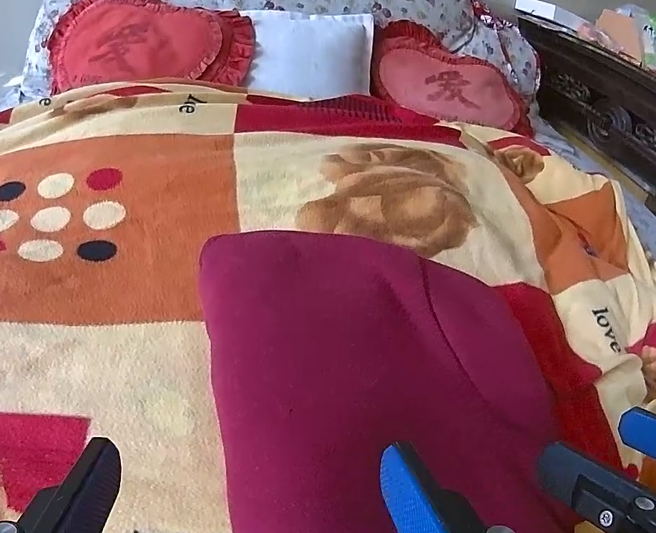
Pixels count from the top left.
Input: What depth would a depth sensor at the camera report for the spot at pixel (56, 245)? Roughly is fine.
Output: 33 cm
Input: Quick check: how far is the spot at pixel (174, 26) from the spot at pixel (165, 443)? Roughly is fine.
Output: 83 cm
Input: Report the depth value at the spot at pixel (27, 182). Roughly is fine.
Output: 36 cm
